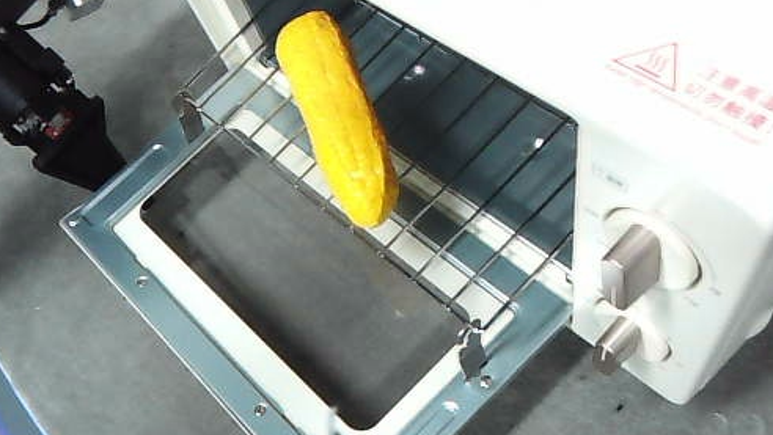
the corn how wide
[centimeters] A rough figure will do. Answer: 4
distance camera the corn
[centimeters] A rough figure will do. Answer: 37
